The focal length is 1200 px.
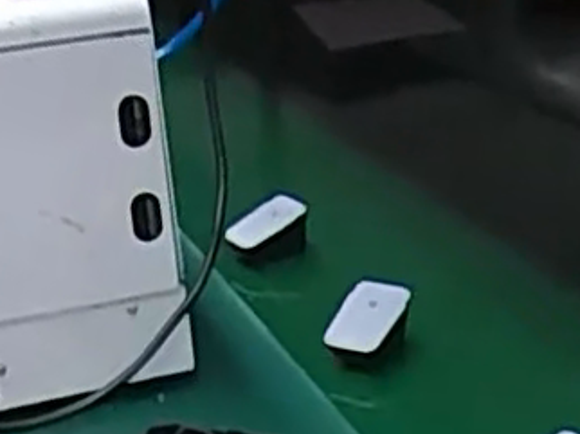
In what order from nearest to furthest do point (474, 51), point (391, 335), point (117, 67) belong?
point (117, 67) → point (391, 335) → point (474, 51)

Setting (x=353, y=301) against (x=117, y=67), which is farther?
(x=353, y=301)

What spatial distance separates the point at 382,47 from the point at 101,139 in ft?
3.736

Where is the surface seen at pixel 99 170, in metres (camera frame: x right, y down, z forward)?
(-0.121, -0.030, 0.765)

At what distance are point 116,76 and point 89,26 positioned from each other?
3.7cm

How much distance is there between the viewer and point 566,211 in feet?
7.390

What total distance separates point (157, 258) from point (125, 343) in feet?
0.205

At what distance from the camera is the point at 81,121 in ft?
2.446

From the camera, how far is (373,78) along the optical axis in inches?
77.64

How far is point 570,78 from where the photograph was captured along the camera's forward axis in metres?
1.503

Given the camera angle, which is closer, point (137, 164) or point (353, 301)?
point (137, 164)

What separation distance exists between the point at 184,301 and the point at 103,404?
9.1 centimetres

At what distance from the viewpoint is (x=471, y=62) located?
67.11 inches

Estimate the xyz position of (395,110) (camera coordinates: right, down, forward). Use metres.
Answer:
(0.182, -0.183, 2.092)

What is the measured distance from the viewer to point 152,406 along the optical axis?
2.698 feet

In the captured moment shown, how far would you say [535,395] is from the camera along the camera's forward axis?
935mm

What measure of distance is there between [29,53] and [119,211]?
0.400ft

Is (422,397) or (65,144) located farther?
(422,397)

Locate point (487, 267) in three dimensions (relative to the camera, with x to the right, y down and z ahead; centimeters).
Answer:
(17.2, 4.4, 104.3)

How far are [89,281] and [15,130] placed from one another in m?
0.115

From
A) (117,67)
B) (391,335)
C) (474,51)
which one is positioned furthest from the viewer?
(474,51)

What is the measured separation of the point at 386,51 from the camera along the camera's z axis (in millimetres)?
1856

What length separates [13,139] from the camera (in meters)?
0.734
